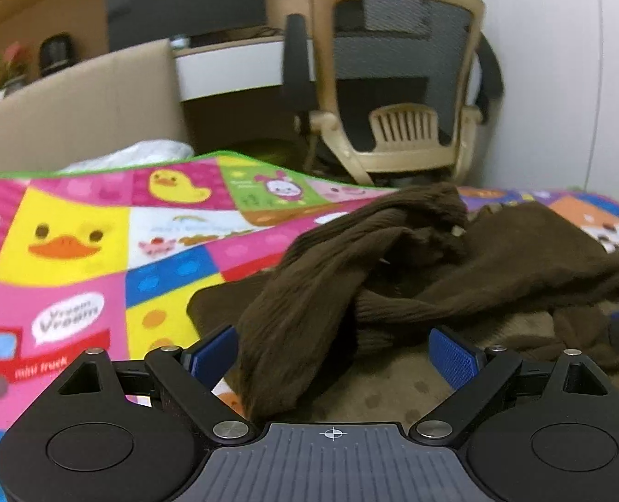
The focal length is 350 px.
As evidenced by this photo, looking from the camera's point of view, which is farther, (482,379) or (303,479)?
(482,379)

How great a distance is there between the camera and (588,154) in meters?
0.575

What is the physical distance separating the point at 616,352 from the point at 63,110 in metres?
1.307

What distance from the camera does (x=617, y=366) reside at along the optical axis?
13.4cm

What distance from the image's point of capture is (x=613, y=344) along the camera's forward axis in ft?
0.480

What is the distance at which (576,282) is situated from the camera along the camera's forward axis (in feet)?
0.597

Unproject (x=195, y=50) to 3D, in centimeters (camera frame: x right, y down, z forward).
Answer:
(-38.3, -64.8, 94.9)

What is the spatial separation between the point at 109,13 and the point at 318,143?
114.6 centimetres

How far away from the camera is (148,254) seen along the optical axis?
1.326ft

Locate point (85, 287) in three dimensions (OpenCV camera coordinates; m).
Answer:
(-0.239, 0.039, 0.311)

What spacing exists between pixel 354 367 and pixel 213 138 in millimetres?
1335

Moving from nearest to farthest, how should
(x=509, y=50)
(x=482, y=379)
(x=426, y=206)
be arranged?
(x=482, y=379) → (x=426, y=206) → (x=509, y=50)

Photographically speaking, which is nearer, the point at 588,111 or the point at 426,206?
the point at 426,206

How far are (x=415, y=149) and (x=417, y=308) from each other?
0.762 m

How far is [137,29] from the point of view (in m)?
1.072

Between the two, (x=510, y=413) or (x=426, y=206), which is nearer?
(x=510, y=413)

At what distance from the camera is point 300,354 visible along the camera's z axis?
0.499 ft

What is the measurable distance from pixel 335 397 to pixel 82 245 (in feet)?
1.306

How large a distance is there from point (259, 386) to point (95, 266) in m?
0.322

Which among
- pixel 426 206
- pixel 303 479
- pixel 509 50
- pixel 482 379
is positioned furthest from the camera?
pixel 509 50

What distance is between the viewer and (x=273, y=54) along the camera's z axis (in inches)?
39.16

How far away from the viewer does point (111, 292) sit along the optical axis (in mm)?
298

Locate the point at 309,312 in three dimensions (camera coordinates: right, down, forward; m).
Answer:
(0.000, 0.029, 0.161)
